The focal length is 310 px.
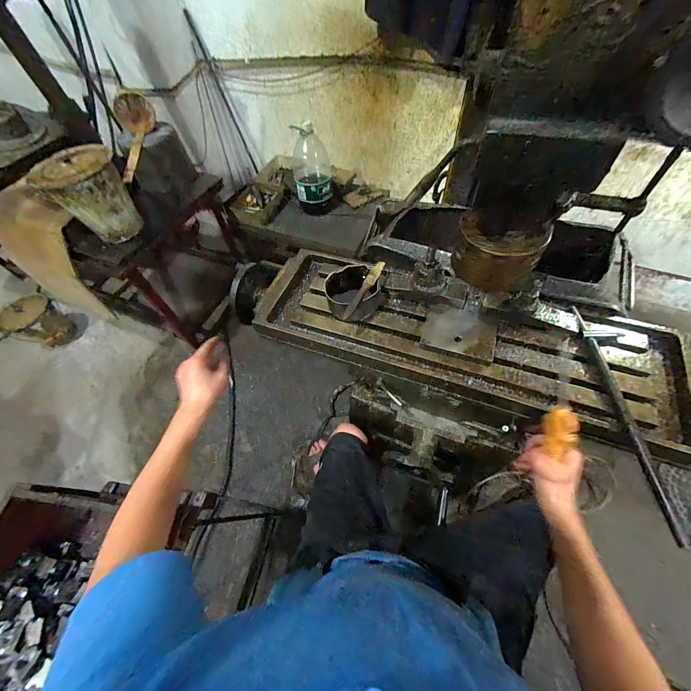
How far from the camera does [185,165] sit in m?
1.372

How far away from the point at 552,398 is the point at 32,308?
2.327m

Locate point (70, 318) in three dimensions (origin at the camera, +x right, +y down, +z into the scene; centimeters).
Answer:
(-157.1, -15.2, 175.1)

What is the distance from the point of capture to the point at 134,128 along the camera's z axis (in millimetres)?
1209

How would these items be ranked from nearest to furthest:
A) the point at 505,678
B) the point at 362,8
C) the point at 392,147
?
1. the point at 505,678
2. the point at 362,8
3. the point at 392,147

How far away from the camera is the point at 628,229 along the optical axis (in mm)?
1401

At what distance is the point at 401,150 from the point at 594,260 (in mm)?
1194

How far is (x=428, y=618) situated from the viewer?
1.016 ft

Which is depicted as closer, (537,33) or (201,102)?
(537,33)

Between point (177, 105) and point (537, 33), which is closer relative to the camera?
point (537, 33)

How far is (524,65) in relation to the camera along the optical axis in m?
0.265

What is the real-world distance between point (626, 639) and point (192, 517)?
2.231 ft

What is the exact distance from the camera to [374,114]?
147.2 centimetres

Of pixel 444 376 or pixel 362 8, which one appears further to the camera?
pixel 362 8

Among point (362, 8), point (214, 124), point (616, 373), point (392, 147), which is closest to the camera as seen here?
point (616, 373)

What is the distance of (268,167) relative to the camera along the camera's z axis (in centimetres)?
171.0

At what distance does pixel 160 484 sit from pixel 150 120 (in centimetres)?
147.8

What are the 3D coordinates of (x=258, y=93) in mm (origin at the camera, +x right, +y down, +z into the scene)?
(-460, -1336, 1621)

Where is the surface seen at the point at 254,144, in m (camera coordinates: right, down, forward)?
(-0.552, -1.222, 1.864)

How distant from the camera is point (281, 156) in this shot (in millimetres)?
1743

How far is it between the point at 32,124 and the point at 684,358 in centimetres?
190.6

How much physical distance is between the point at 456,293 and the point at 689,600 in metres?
1.593

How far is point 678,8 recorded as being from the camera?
0.212 metres
